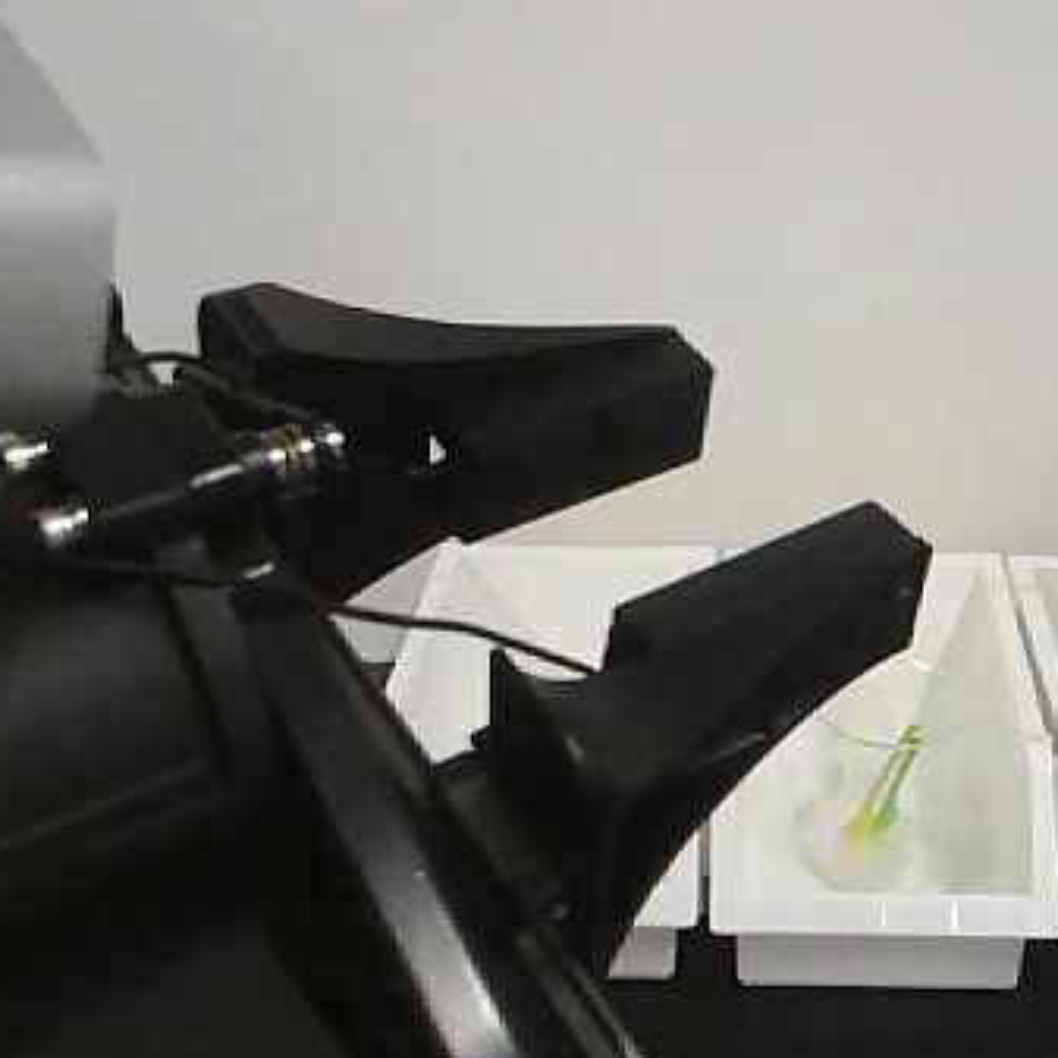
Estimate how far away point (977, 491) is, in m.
0.909
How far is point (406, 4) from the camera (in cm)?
80.2
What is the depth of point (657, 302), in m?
0.866
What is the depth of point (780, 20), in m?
0.805
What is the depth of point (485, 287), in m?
0.861
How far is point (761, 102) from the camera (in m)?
0.822
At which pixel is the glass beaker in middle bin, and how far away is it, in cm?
(890, 842), 80.5 cm
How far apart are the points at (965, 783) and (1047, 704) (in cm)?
11.6
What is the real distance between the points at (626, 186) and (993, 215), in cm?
20.1
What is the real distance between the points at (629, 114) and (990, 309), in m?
0.225
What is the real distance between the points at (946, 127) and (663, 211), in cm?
15.9
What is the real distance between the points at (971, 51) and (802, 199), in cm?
11.8
